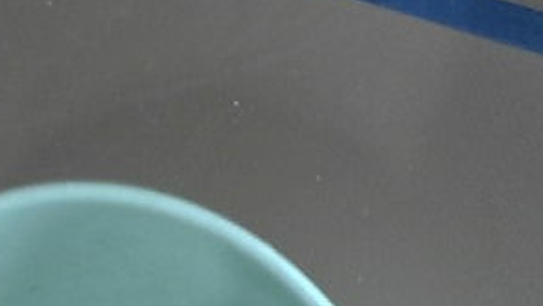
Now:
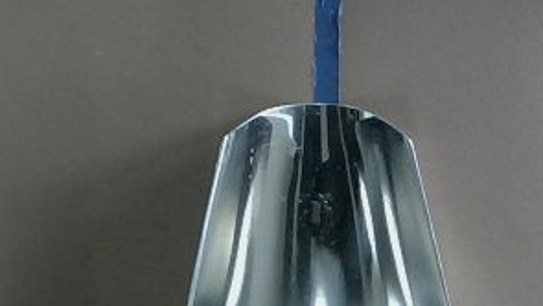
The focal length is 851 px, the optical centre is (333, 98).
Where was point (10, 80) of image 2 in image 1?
out of view
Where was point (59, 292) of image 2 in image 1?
out of view
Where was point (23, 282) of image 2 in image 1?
out of view
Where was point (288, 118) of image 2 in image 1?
out of view
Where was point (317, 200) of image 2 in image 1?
out of view
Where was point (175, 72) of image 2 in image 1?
out of view
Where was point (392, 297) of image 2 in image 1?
out of view
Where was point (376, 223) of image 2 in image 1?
out of view
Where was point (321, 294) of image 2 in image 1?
out of view
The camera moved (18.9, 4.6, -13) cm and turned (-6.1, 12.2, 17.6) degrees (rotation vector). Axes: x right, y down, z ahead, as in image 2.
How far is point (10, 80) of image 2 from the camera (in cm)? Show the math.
Match in image 1: out of view, so can't triangulate
Depth by eye ≈ 33.2 cm
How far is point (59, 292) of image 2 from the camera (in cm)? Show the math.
Match in image 1: out of view, so can't triangulate
Depth by eye ≈ 33.3 cm
